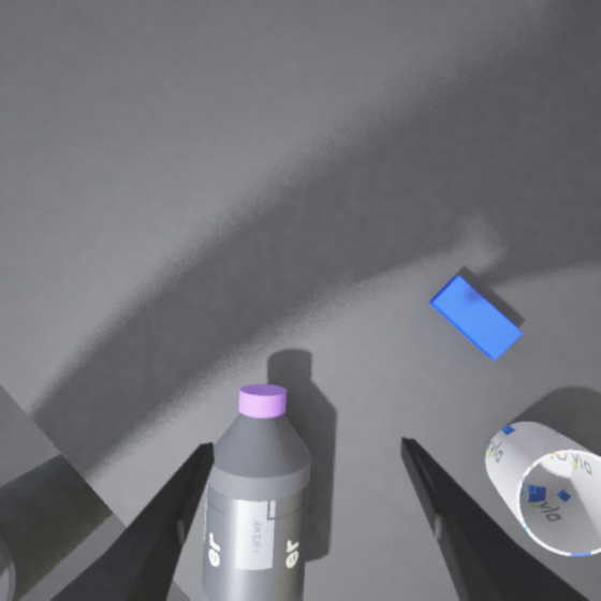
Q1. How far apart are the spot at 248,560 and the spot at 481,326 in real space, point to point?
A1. 19.8 cm

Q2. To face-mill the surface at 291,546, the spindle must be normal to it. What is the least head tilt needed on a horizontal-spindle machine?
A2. 37°

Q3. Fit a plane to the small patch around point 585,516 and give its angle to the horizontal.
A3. 89°

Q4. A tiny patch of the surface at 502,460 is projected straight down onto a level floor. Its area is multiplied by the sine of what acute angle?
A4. 2°

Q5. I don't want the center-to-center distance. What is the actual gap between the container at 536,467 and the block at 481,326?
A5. 4.8 cm

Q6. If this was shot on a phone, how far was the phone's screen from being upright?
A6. 83°

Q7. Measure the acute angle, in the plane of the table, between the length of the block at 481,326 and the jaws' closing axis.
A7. 45°

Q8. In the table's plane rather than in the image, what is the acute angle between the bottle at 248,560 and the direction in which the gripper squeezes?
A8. 85°

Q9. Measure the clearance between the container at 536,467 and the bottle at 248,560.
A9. 11.7 cm

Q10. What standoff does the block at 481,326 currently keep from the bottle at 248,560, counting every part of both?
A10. 11.2 cm

